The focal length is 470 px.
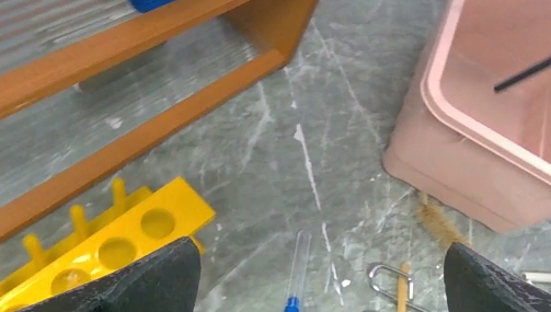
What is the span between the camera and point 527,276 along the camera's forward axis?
487 mm

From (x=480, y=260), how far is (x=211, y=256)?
1.086ft

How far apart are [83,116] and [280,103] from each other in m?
0.191

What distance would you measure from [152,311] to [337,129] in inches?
16.84

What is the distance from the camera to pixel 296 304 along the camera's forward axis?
410mm

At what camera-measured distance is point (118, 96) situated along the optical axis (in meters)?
0.474

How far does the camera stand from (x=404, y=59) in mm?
608

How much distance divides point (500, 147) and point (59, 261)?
341mm

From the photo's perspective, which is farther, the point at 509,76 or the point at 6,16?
the point at 509,76

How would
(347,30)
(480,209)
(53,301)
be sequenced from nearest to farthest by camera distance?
(53,301) < (480,209) < (347,30)

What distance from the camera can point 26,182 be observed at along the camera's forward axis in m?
0.413

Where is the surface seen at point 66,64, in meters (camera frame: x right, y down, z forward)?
(-0.118, -0.052, 0.293)

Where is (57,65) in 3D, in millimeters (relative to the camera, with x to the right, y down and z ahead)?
(-122, -51, 292)

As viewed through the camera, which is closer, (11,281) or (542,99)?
(11,281)

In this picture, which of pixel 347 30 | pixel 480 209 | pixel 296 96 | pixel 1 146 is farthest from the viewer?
pixel 347 30

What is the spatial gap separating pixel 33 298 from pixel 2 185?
5.97 inches

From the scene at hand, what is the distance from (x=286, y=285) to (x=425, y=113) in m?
0.197

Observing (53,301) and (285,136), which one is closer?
(53,301)

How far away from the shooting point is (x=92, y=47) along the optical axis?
0.995 feet

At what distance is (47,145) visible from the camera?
0.433 meters

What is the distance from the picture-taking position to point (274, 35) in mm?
513

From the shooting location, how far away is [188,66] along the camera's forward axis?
51.2cm

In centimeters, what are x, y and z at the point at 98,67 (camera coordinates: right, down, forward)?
(-10.4, -5.2, 30.2)
